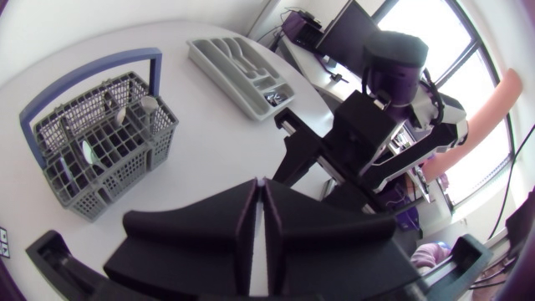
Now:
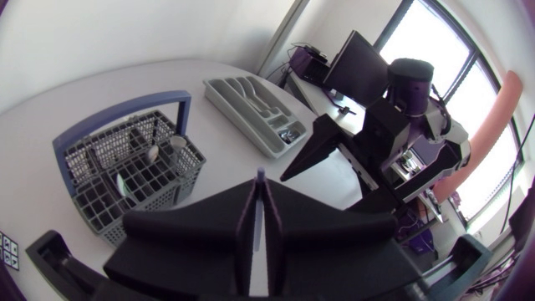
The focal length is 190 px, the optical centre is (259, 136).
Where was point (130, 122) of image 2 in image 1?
[103, 86]
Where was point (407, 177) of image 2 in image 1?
[397, 151]
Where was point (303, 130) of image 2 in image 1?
[291, 93]
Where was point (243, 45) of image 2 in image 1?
[233, 7]
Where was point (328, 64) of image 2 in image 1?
[322, 30]
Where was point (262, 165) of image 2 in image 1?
[245, 128]
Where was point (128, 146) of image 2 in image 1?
[99, 112]
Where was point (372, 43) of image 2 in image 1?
[370, 14]
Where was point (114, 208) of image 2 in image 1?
[81, 177]
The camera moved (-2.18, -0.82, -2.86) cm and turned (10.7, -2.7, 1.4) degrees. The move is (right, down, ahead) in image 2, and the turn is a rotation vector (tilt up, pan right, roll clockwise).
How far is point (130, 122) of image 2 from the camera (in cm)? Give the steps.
Match in image 1: (103, 86)
Lens distortion: too large to triangulate
Estimated depth ≈ 27.7 cm
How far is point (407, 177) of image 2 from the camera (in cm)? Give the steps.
Match in image 1: (397, 151)
Lens distortion: too large to triangulate
Estimated depth ≈ 113.4 cm
